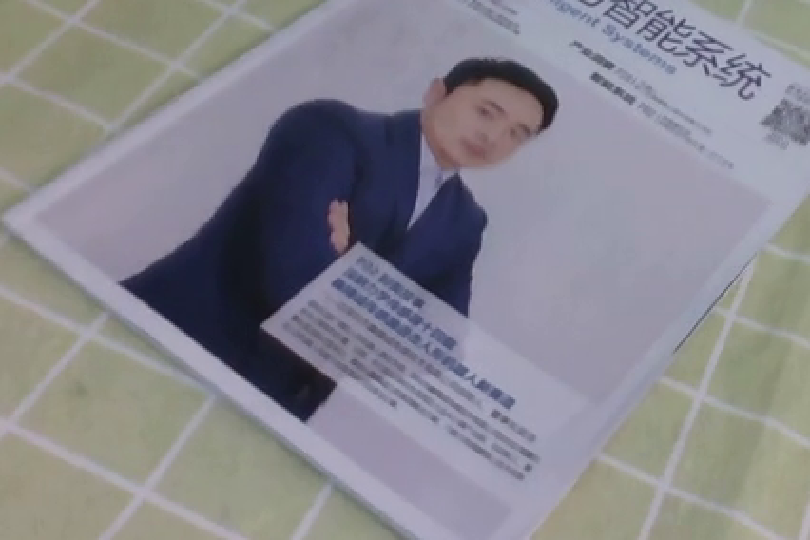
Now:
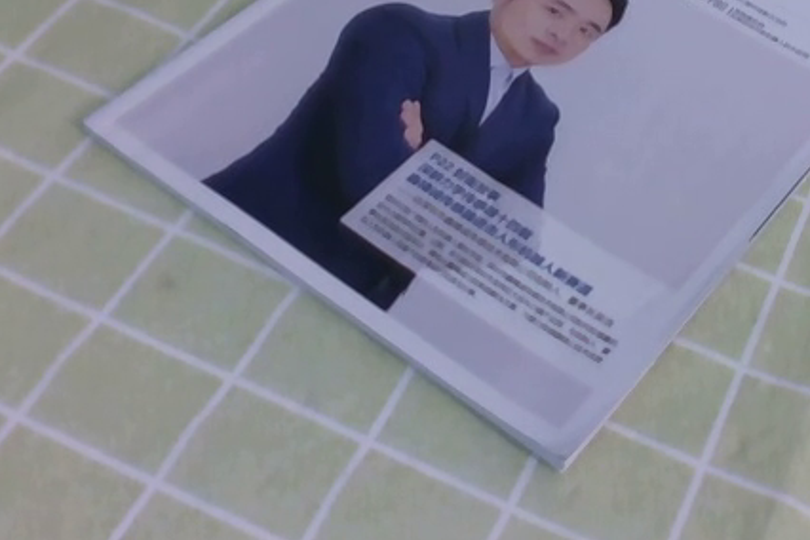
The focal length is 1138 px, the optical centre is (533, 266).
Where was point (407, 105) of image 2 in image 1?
[335, 206]
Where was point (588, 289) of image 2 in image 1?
[511, 402]
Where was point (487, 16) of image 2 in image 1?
[418, 115]
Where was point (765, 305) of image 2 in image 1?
[687, 420]
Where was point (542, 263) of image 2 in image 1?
[466, 374]
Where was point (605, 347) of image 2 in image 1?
[527, 463]
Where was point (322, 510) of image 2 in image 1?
out of view
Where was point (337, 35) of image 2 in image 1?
[266, 131]
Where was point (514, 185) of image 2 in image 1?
[439, 292]
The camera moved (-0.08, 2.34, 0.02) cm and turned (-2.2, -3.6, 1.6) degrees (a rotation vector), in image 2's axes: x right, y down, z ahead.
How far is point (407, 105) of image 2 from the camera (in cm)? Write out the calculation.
Same point in image 1: (335, 206)
Lens distortion: small
Without the rotation = (335, 206) rotated by (2.2, 3.6, -1.6) degrees = (405, 167)
Disparity in y = 167 - 105 = 62 px
Pixels from centre = 167 - 266 = -99 px
Depth = (focal length * move down - pixels from centre * move ahead) / disparity = (1138 * 2.34 - (-99) * 0.02) / 62 = (2662.92 - (-1.98)) / 62 = 2664.9 / 62 = 43.0 cm
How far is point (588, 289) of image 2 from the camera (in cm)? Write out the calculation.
Same point in image 1: (511, 402)
Lens distortion: small
Without the rotation = (511, 402) rotated by (2.2, 3.6, -1.6) degrees = (586, 358)
Disparity in y = 358 - 289 = 69 px
Pixels from centre = 358 - 266 = 92 px
Depth = (focal length * move down - pixels from centre * move ahead) / disparity = (1138 * 2.34 - 92 * 0.02) / 69 = (2662.92 - 1.84) / 69 = 2661.08 / 69 = 38.6 cm
